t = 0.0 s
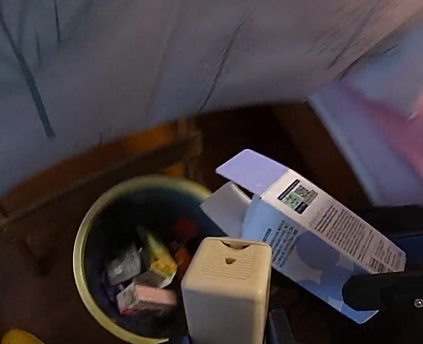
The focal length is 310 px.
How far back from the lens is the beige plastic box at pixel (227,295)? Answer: approximately 0.082 meters
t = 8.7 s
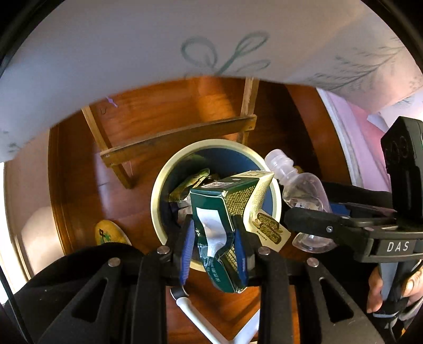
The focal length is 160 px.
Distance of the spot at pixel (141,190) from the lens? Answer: approximately 0.485 meters
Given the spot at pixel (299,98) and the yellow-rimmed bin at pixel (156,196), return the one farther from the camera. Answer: the spot at pixel (299,98)
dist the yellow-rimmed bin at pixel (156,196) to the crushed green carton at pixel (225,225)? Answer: approximately 0.179 meters
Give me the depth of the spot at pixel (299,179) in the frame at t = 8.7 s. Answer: approximately 0.155 meters
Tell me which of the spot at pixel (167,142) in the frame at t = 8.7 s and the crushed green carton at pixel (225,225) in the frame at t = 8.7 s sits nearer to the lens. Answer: the crushed green carton at pixel (225,225) in the frame at t = 8.7 s
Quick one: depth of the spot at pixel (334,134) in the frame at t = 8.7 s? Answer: approximately 0.351 meters
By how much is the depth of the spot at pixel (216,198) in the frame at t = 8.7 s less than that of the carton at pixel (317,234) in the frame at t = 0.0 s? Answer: 0.040 meters
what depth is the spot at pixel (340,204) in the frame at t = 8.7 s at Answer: approximately 0.146 meters
